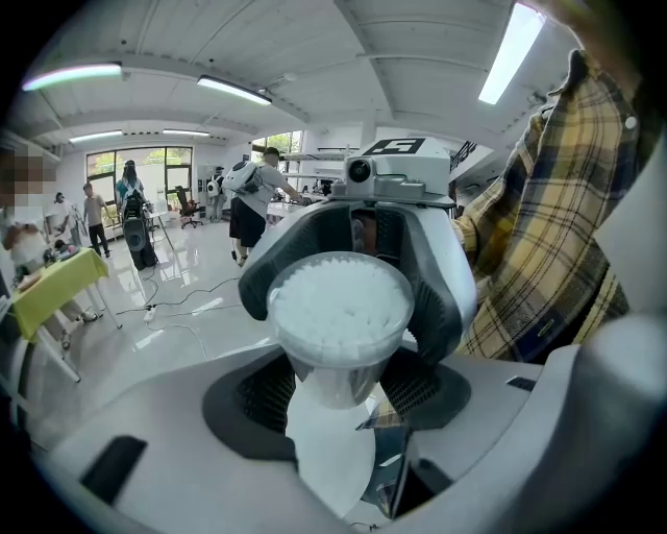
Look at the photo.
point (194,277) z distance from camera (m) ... 1.69
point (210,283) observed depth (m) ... 1.68
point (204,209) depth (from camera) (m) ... 4.30
